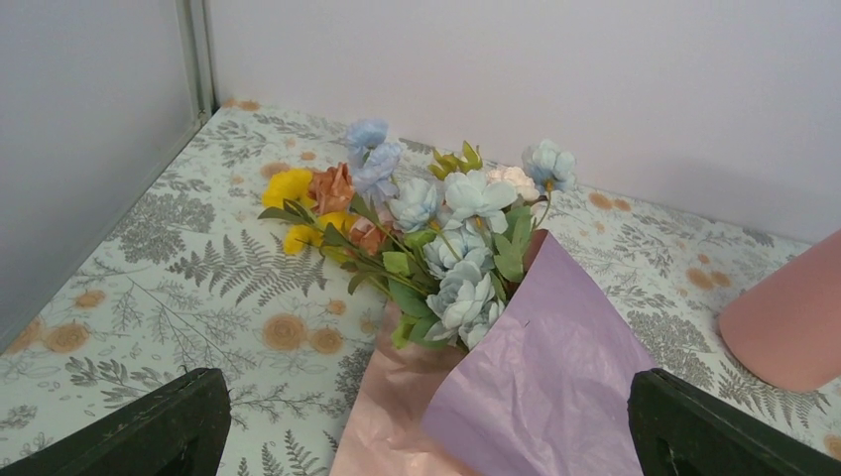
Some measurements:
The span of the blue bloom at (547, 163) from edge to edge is five centimetres.
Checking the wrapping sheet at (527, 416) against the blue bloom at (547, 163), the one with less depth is the wrapping sheet.
